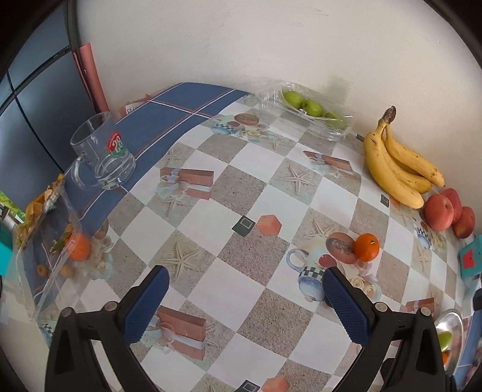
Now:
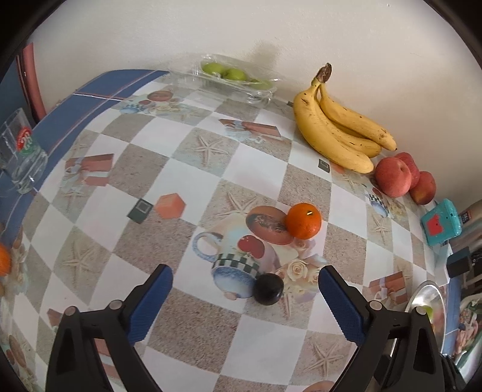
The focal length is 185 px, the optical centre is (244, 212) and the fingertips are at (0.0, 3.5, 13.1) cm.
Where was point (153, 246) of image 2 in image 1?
[254, 255]
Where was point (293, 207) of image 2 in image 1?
[361, 236]
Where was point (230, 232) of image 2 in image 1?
[314, 251]
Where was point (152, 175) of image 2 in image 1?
[253, 196]
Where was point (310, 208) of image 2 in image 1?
[373, 238]
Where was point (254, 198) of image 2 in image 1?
[332, 226]
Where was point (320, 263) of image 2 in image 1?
[373, 281]
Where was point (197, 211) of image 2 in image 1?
[290, 232]
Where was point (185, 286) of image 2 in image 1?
[276, 288]
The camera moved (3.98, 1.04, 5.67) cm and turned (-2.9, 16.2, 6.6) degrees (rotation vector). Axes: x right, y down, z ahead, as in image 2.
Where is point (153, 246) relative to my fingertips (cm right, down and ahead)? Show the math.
Same point in image 1: (254, 255)
Lens distortion: too large to triangulate
Depth ≈ 15.1 cm
Right of the camera ≈ -8.2 cm
Down from the camera ≈ 3.1 cm
Offset = (right, down, depth) - fingertips = (-8.2, 3.1, 15.1) - (0.0, 3.5, 13.1) = (-8.2, -0.4, 2.0) cm
Would the fingertips close on that exact spot? no
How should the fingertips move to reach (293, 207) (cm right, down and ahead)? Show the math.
Same point in image 1: (361, 236)
Lens distortion: too large to triangulate
Depth ≈ 17.4 cm
Right of the camera ≈ 4.8 cm
Down from the camera ≈ -0.5 cm
Offset = (right, down, depth) - fingertips = (4.8, -0.5, 17.4) - (0.0, 3.5, 13.1) = (4.8, -4.0, 4.3) cm
Would the fingertips close on that exact spot? no
